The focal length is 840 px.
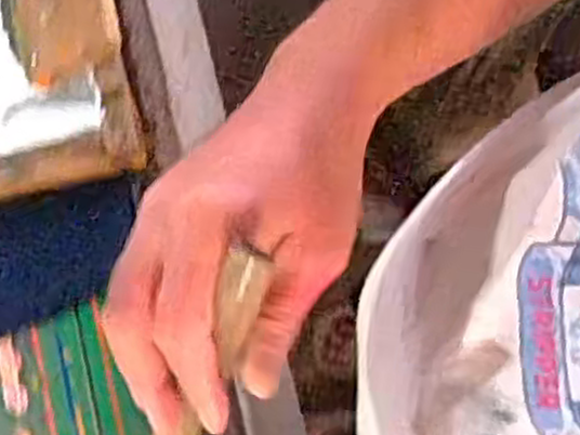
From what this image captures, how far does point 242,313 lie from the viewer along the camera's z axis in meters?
0.330

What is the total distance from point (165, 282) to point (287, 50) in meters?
0.126

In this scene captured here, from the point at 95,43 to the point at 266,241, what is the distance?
28.8 centimetres

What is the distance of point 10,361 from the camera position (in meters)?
0.581

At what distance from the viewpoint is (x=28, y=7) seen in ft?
1.950

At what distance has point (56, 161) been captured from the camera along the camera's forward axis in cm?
57.5

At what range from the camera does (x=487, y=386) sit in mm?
382

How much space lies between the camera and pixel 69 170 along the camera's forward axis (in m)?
0.579

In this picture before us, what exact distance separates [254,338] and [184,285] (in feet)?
0.126

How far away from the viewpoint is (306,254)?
1.126 feet

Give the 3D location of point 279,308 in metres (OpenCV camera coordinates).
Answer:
(-0.005, 0.037, 0.342)

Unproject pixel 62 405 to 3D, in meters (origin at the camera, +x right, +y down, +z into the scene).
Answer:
(-0.161, 0.132, 0.580)

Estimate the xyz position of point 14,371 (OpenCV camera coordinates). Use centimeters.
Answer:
(-19.6, 10.9, 58.0)

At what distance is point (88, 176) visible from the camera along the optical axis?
0.585 m

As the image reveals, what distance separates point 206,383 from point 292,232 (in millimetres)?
70

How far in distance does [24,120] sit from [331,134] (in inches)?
12.87

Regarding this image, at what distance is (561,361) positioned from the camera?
0.360 m

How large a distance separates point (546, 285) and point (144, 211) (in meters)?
0.177
